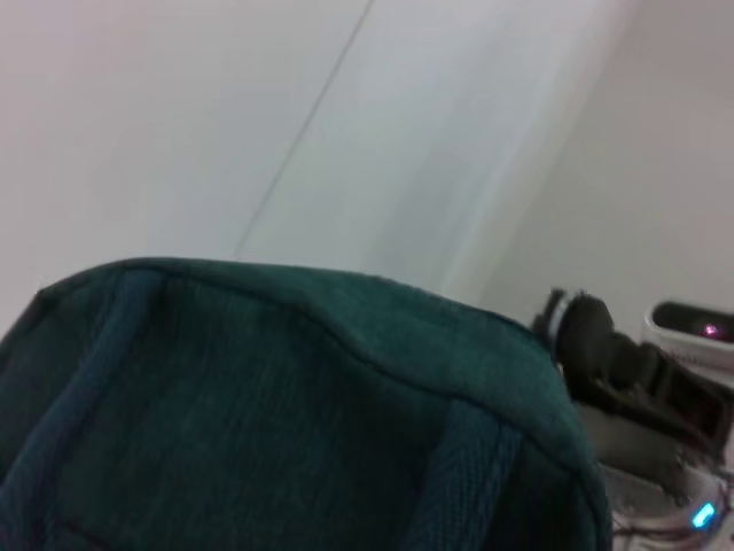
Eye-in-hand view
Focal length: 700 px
<question>I need to know which of the spot at (492, 74) and the spot at (110, 98) is farther from the camera.</question>
<answer>the spot at (492, 74)</answer>
<question>Which of the spot at (438, 192) and the spot at (499, 210) is at the front, depth-wise?</question>
<answer>the spot at (438, 192)</answer>
<question>From the camera, how far is the spot at (521, 25) (millimeters)?</question>
<answer>1018 mm</answer>
<question>Tell me how far into the scene the spot at (551, 41) sits, measured from the camera. Use millimeters.</question>
<answer>1164 mm</answer>
<question>Checking: how far is the spot at (429, 222) from my camera right now (millimeters)?</question>
<answer>1088 mm</answer>
<question>Could you work out the distance between the spot at (492, 74) and the spot at (110, 98) (millimeters)?</question>
<answer>670 mm</answer>
